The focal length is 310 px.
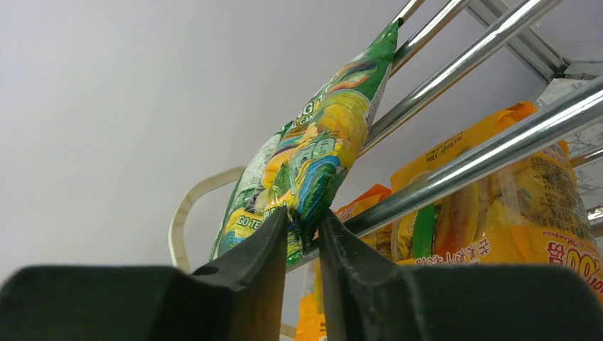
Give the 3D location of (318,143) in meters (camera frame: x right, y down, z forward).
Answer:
(0.007, -0.015, 0.148)

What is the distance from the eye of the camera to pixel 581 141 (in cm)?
41.8

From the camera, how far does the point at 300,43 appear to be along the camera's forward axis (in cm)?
47.8

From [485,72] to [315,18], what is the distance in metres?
0.314

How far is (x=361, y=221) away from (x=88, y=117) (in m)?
0.520

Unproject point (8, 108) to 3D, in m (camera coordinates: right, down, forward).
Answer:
(-0.449, -0.100, 0.463)

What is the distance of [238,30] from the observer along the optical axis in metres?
0.461

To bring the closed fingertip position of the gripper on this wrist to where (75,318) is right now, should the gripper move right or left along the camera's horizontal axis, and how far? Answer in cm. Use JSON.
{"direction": "left", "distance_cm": 2.2}

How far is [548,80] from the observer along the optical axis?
531 millimetres

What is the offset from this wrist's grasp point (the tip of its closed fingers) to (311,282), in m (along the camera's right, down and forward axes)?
(0.008, 0.108, 0.208)

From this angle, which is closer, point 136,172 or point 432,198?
point 432,198

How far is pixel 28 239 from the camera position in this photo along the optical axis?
21.29 inches

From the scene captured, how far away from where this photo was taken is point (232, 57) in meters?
0.473

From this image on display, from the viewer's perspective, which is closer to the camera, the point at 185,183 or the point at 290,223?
the point at 290,223

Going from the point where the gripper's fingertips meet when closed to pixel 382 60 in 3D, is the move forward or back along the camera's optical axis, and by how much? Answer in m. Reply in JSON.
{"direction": "forward", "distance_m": 0.028}

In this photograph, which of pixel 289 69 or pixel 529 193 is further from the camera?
pixel 289 69

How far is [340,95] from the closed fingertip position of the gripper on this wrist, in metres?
0.065

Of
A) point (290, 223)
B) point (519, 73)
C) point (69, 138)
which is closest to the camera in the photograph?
point (290, 223)

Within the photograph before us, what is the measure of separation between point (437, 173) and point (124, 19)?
19.87 inches

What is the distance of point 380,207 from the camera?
0.393 ft

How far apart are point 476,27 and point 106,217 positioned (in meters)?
0.716

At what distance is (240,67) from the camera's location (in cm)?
48.0

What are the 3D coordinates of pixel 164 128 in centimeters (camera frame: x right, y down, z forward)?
(-22.8, -7.4, 50.0)

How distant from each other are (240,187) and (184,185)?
0.295 metres

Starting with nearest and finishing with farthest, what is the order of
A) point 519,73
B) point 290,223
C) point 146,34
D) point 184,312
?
point 184,312 → point 290,223 → point 146,34 → point 519,73

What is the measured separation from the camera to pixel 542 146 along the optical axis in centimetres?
8.3

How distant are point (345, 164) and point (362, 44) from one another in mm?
412
